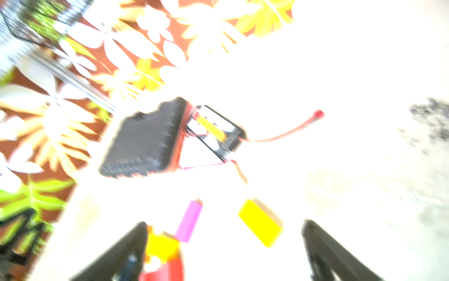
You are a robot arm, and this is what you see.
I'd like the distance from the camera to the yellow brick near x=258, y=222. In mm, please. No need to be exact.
217 mm
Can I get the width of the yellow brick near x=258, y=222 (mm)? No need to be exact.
29 mm
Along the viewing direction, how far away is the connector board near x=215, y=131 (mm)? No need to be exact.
314 mm
